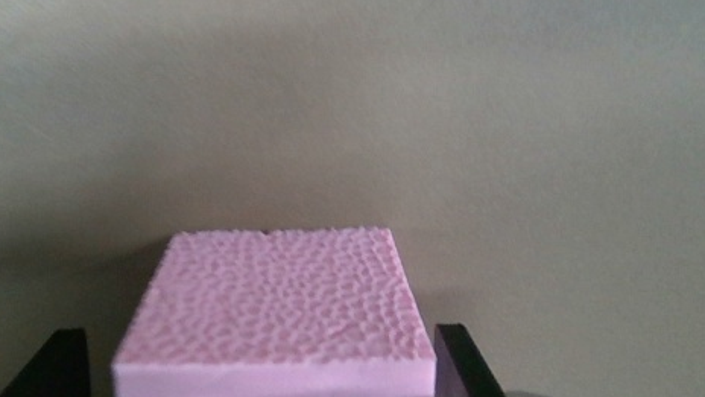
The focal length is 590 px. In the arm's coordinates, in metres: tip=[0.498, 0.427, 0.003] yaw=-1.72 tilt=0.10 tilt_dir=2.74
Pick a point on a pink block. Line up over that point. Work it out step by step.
Pink block: pixel (275, 320)
Going straight down, the gripper lands at: (264, 319)
Gap right in the picture ≈ 0.006 m
Gap up in the picture ≈ 0.027 m
Picture right, in the arm's axes = (cos(yaw), sin(yaw)) = (cos(-1.72), sin(-1.72)) = (-0.149, -0.989)
Picture up, in the arm's axes = (-sin(yaw), cos(yaw)) = (0.989, -0.149)
Move = gap right × picture right + gap up × picture up = 0.006 × (-0.149, -0.989) + 0.027 × (0.989, -0.149) = (0.026, -0.010) m
Target = tip + move = (0.498, 0.427) + (0.026, -0.010) = (0.524, 0.417) m
Length of the move = √(0.026² + (-0.010)²) = 0.028 m
Lined up to begin with (within 0.02 m)? 0.028 ≥ 0.02, so no
